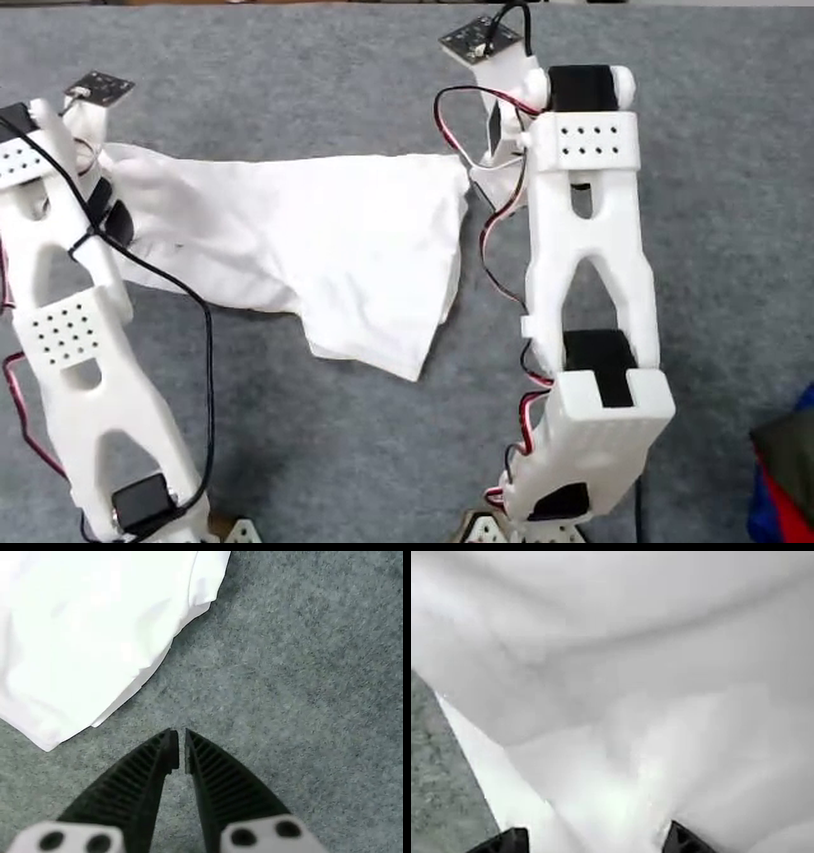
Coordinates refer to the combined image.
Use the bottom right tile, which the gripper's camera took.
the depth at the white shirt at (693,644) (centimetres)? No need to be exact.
Roughly 12 centimetres.

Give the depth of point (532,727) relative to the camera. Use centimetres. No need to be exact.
Roughly 13 centimetres.

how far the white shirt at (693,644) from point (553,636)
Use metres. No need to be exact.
Roughly 0.03 metres.

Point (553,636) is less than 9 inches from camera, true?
Yep.

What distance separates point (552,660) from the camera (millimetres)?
Roughly 120 millimetres.

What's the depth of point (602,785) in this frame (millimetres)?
Roughly 131 millimetres.

